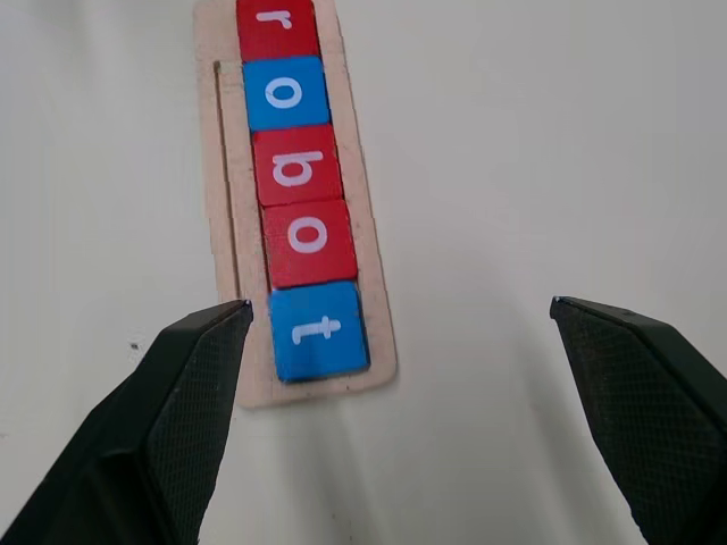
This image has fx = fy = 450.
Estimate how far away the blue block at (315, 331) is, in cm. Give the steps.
Actual size ≈ 2.8 cm
Endpoints: (273, 338), (362, 325)
Size in pixels = sqrt((362 - 273)^2 + (338 - 325)^2) = 90 px
Depth = focal length * actual size / size in pixels = 450 * 2.8 / 90 = 14.0 cm
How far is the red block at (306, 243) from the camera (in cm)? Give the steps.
Actual size ≈ 2.8 cm
Endpoints: (266, 249), (351, 238)
Size in pixels = sqrt((351 - 266)^2 + (249 - 238)^2) = 86 px
Depth = focal length * actual size / size in pixels = 450 * 2.8 / 86 = 14.7 cm
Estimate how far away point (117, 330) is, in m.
0.145
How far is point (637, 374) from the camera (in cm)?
7.3
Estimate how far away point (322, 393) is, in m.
0.141
